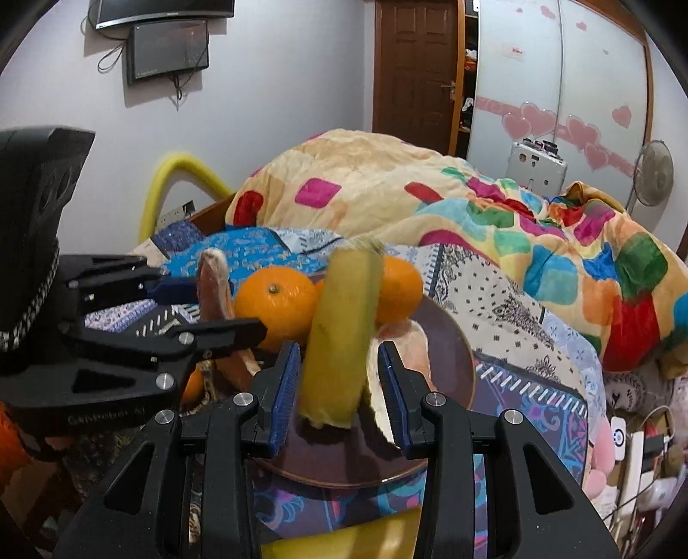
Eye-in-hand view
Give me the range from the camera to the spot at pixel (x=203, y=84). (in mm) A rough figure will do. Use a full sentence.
The camera sees the spot at pixel (x=203, y=84) at a depth of 913 millimetres.
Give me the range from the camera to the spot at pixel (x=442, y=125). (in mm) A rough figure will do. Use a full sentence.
The camera sees the spot at pixel (x=442, y=125) at a depth of 1983 millimetres.
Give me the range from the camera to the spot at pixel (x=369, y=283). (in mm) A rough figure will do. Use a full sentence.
The camera sees the spot at pixel (x=369, y=283) at a depth of 153 millimetres.
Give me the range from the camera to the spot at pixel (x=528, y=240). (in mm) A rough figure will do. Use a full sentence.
The camera sees the spot at pixel (x=528, y=240) at a depth of 402 millimetres.
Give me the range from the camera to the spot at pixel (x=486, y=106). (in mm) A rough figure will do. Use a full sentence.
The camera sees the spot at pixel (x=486, y=106) at a depth of 1304 millimetres.
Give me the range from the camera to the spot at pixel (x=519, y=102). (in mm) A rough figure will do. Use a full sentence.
The camera sees the spot at pixel (x=519, y=102) at a depth of 1140 millimetres.
